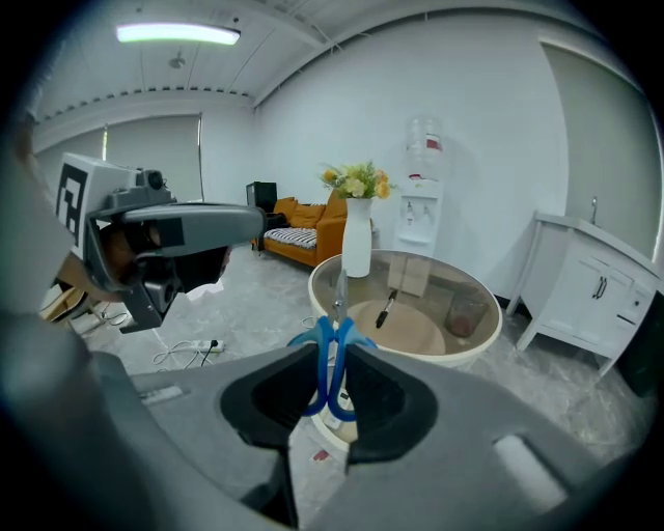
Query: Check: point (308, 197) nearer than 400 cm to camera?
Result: yep
